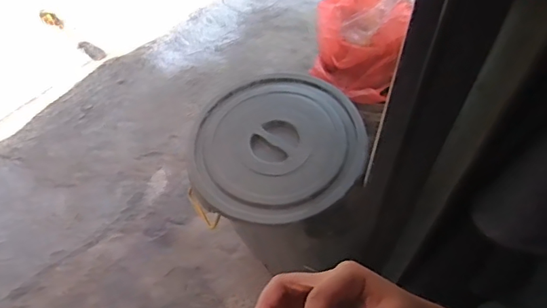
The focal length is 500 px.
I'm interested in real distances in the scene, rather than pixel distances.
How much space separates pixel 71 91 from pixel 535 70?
5.700 ft

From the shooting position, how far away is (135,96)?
1785 millimetres

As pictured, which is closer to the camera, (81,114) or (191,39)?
(81,114)

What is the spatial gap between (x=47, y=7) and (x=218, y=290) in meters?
1.457

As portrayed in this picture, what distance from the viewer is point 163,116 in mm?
1762

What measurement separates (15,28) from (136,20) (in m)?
0.503

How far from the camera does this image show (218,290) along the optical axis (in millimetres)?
1391

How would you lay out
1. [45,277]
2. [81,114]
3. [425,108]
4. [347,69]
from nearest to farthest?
[425,108], [347,69], [45,277], [81,114]

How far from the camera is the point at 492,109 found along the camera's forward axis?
22.07 inches

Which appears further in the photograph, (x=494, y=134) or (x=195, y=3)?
(x=195, y=3)

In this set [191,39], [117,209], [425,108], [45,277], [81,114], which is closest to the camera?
[425,108]

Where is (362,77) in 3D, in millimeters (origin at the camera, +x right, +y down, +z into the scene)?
(211, -182, 1189)

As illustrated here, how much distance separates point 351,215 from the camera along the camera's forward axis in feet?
4.283

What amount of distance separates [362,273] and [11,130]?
5.732 ft

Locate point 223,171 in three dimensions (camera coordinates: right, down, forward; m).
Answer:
(-0.109, 0.038, 1.094)

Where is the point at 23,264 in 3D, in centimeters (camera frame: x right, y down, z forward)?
(-74.9, 33.2, 149.2)

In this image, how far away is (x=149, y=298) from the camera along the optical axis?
1372 millimetres

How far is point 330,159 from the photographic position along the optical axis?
3.514 feet

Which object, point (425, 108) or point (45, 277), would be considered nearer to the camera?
point (425, 108)

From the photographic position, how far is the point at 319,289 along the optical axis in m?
0.342

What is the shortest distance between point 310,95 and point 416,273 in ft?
1.474

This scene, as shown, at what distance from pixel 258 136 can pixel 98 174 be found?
2.472 ft

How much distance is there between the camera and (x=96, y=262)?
1462 millimetres
